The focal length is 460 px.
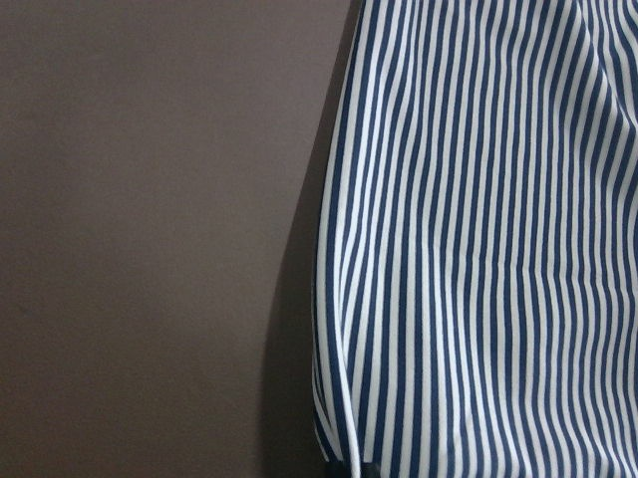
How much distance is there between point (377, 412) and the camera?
16.7cm

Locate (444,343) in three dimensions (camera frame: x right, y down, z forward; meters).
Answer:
(0.049, 0.040, 0.181)

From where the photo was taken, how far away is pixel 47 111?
0.164 meters

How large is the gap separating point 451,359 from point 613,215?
114 millimetres

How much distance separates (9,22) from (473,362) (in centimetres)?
21.8

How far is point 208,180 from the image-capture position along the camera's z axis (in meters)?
0.175

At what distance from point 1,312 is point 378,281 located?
0.423ft

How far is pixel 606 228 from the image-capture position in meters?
0.219

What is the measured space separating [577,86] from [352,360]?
174 millimetres

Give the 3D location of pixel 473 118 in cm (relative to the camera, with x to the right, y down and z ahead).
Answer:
(7.0, -5.7, 21.2)

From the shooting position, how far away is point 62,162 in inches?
6.40

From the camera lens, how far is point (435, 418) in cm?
17.0

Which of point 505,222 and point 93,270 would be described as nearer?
point 93,270

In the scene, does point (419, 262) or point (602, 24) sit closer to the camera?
point (419, 262)

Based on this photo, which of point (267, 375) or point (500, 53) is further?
point (500, 53)

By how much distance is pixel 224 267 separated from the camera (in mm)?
171

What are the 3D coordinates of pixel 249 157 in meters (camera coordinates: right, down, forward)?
(-0.027, -0.033, 0.181)

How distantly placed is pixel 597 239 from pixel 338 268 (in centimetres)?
13.2

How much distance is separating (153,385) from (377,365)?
0.259ft

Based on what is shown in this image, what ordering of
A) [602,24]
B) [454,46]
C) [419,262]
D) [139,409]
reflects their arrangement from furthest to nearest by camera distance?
1. [602,24]
2. [454,46]
3. [419,262]
4. [139,409]

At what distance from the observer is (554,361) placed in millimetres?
199

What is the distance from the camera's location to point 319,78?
196 millimetres

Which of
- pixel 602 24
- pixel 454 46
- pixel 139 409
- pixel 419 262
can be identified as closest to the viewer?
pixel 139 409
